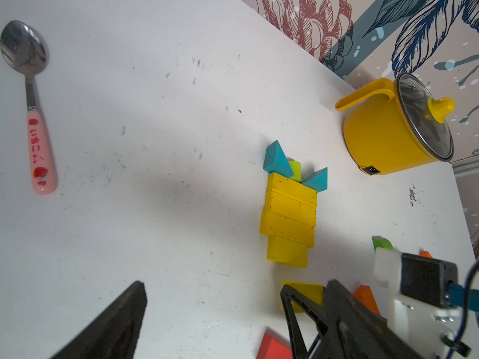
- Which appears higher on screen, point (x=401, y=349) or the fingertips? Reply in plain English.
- In the image, the fingertips appear higher than point (x=401, y=349).
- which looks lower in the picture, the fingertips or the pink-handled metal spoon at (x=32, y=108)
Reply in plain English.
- The fingertips are lower in the picture.
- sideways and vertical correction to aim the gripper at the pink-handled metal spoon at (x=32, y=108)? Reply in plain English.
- That's 20.6 centimetres to the left and 5.2 centimetres up.
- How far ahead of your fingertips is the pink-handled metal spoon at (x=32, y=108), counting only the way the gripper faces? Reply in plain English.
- Approximately 15.0 centimetres.
